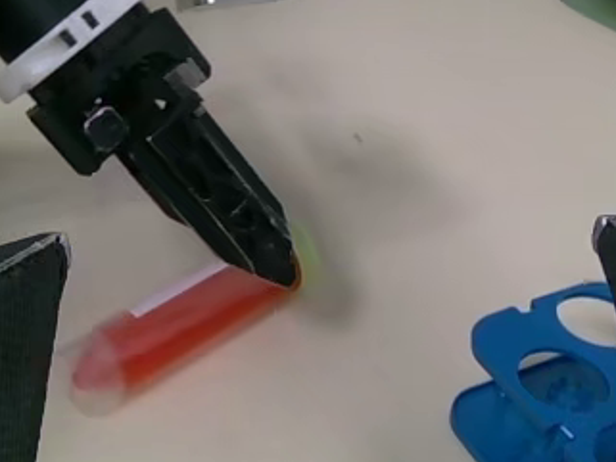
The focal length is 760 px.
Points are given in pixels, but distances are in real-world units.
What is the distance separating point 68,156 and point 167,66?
49 mm

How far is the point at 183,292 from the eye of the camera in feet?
0.959

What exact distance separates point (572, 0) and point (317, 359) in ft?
1.792

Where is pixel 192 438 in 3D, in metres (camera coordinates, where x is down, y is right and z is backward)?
(0.075, -0.042, -0.273)

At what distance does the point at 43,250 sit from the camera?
0.297ft

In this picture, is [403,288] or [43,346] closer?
[43,346]

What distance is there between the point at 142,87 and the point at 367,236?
0.152 metres

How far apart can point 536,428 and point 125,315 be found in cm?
14.9

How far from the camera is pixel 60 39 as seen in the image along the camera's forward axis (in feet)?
0.780

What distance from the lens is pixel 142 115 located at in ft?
0.877

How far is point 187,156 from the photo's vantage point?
27.5 centimetres

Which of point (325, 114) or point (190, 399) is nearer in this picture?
point (190, 399)

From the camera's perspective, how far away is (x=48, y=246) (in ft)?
0.304

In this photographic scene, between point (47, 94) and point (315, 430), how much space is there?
155 mm

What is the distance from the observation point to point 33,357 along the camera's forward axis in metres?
0.085

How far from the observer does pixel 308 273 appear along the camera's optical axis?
0.349 meters

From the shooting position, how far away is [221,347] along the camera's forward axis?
0.308 meters

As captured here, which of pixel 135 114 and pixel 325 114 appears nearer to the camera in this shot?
pixel 135 114

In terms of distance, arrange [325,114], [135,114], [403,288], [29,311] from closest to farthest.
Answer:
[29,311], [135,114], [403,288], [325,114]

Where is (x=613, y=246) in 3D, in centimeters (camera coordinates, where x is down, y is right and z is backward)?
(0.2, 3.9, -10.0)

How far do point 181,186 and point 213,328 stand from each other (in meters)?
0.059

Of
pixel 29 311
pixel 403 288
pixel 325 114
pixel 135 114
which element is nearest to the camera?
pixel 29 311

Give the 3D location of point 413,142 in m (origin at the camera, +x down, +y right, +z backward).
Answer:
(-0.053, 0.062, -0.458)
